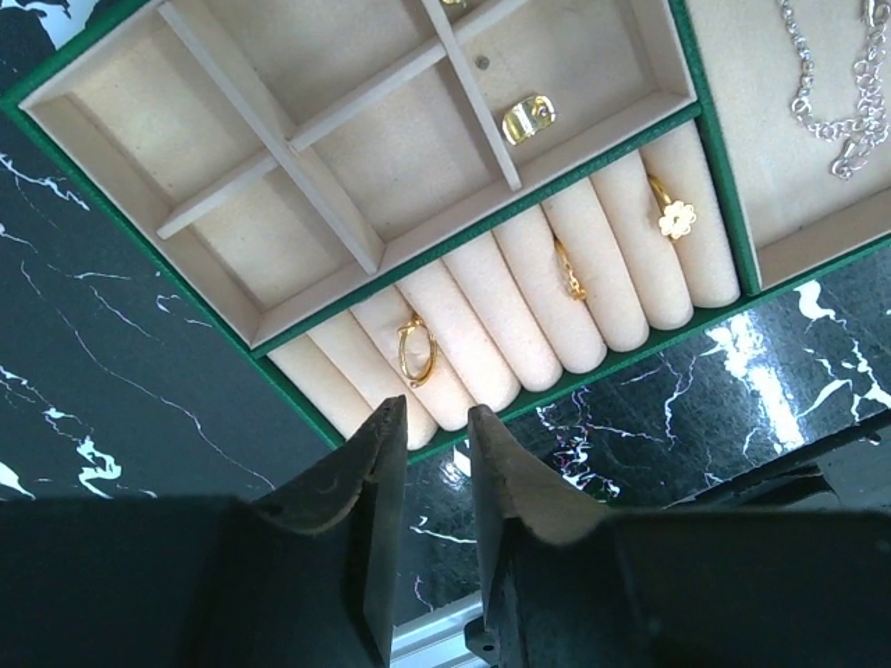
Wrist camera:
Question: aligned with the flower within 3 centimetres? Reply YES or NO.
Answer: NO

Question: If the end effector travels 3 centimetres straight along where it's pointed, does it stop short of the flower? Reply YES or NO.
Answer: YES

